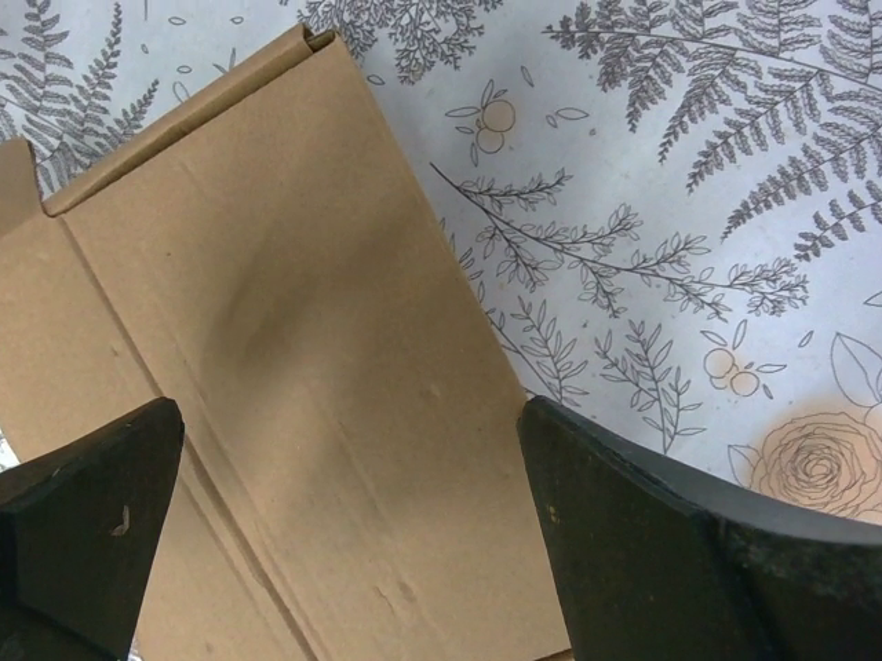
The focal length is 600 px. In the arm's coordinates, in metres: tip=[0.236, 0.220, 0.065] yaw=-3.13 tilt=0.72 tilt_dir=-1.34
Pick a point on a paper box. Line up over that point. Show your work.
Paper box: pixel (232, 278)
Going straight down, the gripper lands at: (356, 401)
Error right in the image ≈ -0.033 m
Error up in the image ≈ 0.032 m
Image right, in the arm's axes = (cos(yaw), sin(yaw)) = (cos(-3.13), sin(-3.13)) = (-1.000, -0.012)
Image up, in the arm's axes = (-sin(yaw), cos(yaw)) = (0.012, -1.000)
Move = error right × image right + error up × image up = -0.033 × (-1.000, -0.012) + 0.032 × (0.012, -1.000) = (0.033, -0.032) m
Goal = tip + move = (0.236, 0.220) + (0.033, -0.032) = (0.269, 0.188) m
Distance to move = √(0.033² + (-0.032)²) = 0.046 m
Lined up before moving (within 0.02 m)? 0.046 ≥ 0.02, so no
